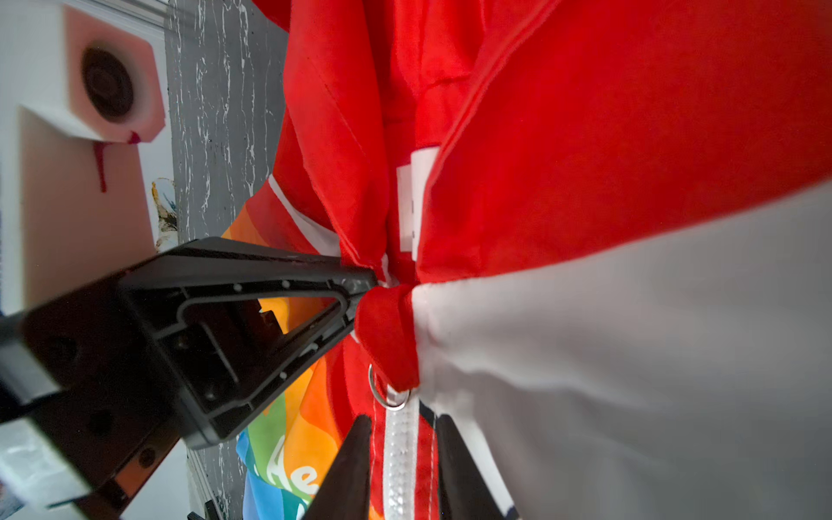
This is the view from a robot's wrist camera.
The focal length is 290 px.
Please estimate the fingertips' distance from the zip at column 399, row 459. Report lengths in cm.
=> 1.2
